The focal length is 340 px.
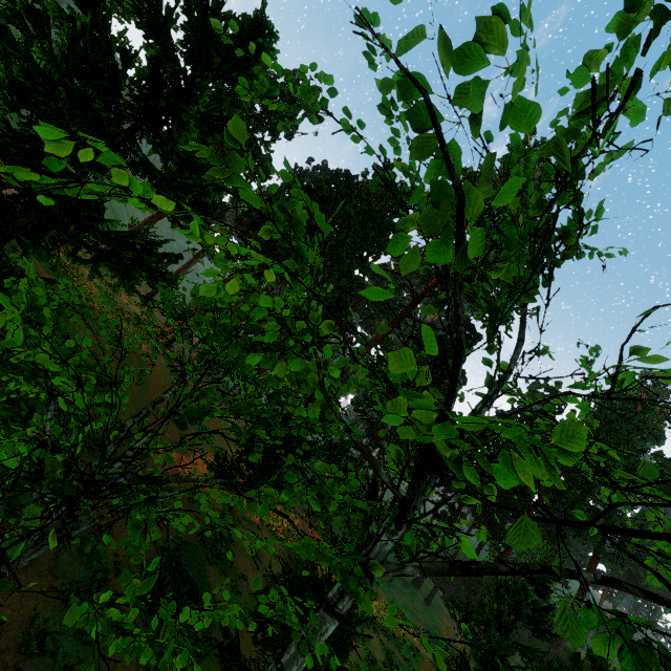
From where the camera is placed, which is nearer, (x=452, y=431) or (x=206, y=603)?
(x=452, y=431)

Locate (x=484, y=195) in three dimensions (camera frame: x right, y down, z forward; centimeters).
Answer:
(206, -193, 462)

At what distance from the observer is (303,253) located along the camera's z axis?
206 inches

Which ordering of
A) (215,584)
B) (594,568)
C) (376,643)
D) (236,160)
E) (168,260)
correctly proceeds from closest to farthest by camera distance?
(236,160), (168,260), (215,584), (376,643), (594,568)

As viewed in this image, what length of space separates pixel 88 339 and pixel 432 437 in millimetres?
5338

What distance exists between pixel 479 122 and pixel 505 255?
2.28 metres

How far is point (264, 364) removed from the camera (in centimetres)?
514

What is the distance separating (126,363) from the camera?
20188 mm

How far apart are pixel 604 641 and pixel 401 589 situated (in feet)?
152

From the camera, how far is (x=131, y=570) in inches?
417

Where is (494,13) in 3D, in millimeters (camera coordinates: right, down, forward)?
(1176, -2387, 2484)

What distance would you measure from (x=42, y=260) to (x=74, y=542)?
19076 millimetres

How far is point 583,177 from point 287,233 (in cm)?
470

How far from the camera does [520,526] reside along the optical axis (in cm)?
250

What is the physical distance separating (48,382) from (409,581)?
178ft

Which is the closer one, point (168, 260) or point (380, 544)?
point (380, 544)

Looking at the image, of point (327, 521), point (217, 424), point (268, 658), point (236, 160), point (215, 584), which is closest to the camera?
point (327, 521)

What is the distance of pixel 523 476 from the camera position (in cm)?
294

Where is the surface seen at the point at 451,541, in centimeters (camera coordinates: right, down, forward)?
(253, 450, 732)

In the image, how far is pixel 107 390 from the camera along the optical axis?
602 centimetres

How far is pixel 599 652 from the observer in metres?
2.97

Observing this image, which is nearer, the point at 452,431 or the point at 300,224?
the point at 452,431

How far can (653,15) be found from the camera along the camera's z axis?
7.71ft
